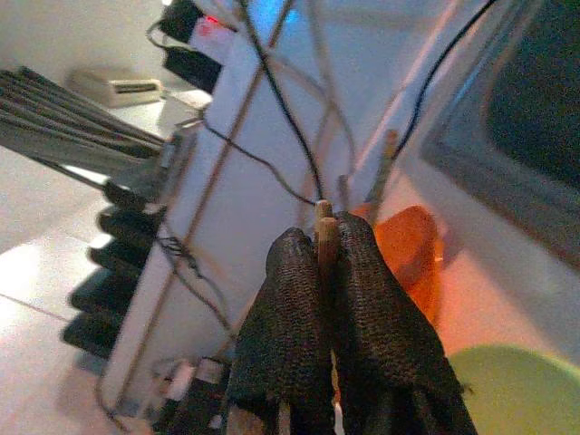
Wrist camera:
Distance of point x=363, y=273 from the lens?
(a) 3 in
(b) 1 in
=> (a) 3 in
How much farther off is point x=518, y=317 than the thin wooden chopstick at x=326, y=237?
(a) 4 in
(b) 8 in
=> (a) 4 in
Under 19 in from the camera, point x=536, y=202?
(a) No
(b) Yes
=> (b) Yes
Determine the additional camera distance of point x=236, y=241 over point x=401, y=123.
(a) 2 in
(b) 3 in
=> (b) 3 in
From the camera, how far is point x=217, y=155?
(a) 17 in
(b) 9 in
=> (a) 17 in
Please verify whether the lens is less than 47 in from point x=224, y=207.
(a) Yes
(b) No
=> (a) Yes
